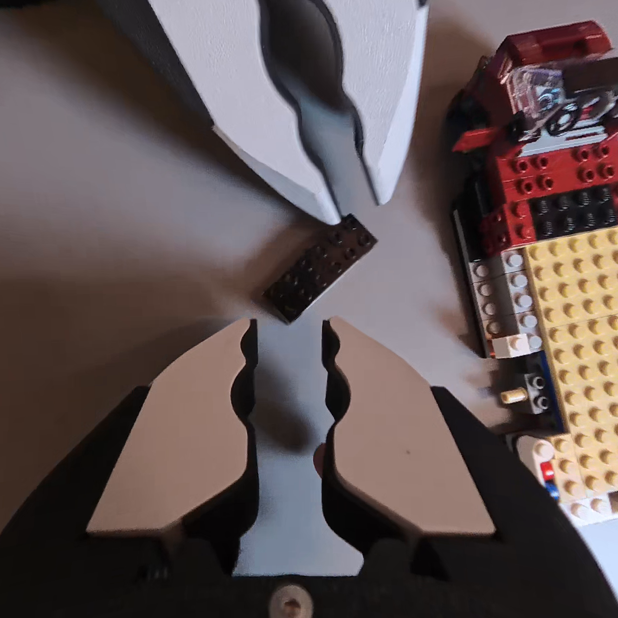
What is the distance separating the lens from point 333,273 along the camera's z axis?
15.1cm

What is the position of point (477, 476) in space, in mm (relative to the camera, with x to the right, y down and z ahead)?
(32, 33, 70)

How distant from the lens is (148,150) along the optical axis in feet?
0.537

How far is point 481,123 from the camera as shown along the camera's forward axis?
6.10 inches

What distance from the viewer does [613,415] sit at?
144mm

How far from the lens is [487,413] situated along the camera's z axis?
0.523 ft

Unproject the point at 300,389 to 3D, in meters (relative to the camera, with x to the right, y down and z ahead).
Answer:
(-0.004, 0.035, 0.154)

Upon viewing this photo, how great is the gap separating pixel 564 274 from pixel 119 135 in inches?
7.41

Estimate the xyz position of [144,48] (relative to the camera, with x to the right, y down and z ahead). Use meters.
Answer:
(-0.048, -0.073, 0.113)

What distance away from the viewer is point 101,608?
0.044 metres

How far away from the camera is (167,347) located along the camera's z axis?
15.2 cm

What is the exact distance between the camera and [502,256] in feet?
0.503

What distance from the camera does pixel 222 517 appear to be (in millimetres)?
64

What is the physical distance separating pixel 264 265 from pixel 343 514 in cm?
11.1
